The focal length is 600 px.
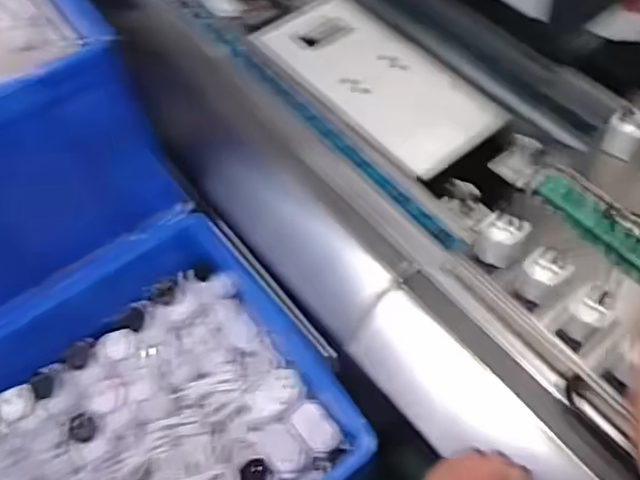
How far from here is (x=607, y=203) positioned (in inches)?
25.52

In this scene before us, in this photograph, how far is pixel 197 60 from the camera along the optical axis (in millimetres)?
884

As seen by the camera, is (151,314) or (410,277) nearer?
(410,277)

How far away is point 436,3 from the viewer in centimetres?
96.3

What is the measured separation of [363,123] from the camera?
0.85 m

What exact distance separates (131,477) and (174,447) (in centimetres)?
5.6

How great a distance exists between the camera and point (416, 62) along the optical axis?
917mm

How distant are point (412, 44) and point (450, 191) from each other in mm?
300

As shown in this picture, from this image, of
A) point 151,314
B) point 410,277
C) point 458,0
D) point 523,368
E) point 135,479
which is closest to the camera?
point 523,368

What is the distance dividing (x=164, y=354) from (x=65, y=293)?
0.513 ft

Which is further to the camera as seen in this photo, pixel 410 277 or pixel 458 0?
pixel 458 0

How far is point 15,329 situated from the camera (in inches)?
32.53

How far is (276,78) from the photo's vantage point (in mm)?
889

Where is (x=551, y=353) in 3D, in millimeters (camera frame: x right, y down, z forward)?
(241, 117, 592)

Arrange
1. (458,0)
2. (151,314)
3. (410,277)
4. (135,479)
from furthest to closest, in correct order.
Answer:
1. (458,0)
2. (151,314)
3. (135,479)
4. (410,277)

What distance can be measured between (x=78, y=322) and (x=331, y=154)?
1.432 ft

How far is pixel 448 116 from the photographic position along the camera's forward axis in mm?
859

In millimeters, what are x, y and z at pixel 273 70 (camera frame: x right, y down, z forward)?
(-63, -255, 903)

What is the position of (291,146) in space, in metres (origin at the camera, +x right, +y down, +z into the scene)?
(-0.032, -0.123, 0.785)

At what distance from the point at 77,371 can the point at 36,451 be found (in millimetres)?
99

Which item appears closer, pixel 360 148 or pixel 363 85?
pixel 360 148

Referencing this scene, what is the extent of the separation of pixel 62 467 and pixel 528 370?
57.6 centimetres

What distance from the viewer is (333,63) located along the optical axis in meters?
0.92
